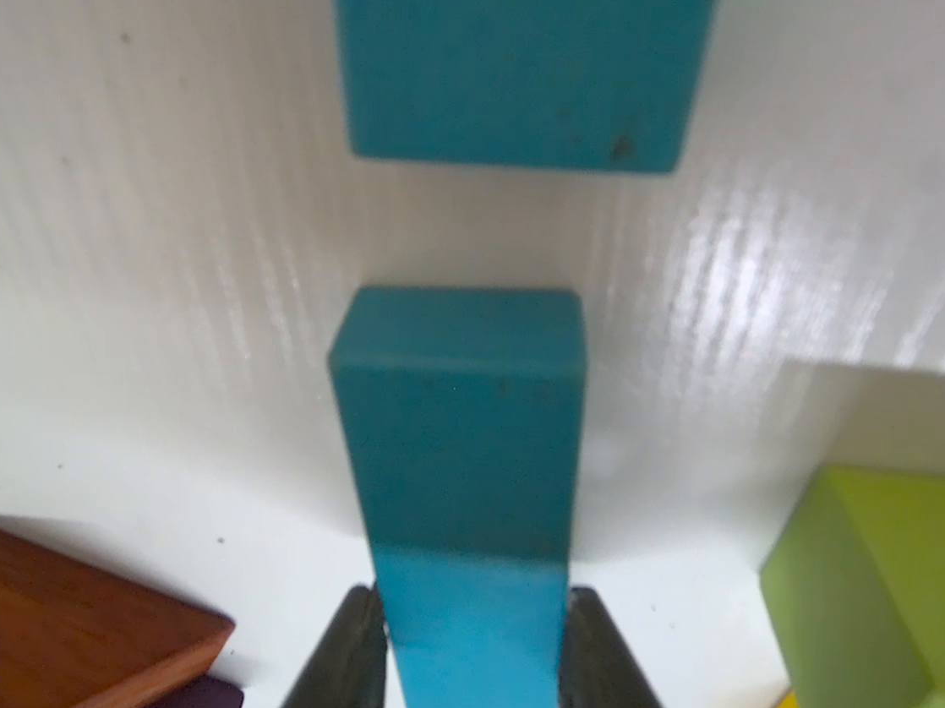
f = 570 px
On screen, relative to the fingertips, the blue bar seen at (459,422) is higher.
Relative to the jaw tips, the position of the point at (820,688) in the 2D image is lower.
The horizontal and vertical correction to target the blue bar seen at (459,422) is 2 millimetres to the left and 45 millimetres up.
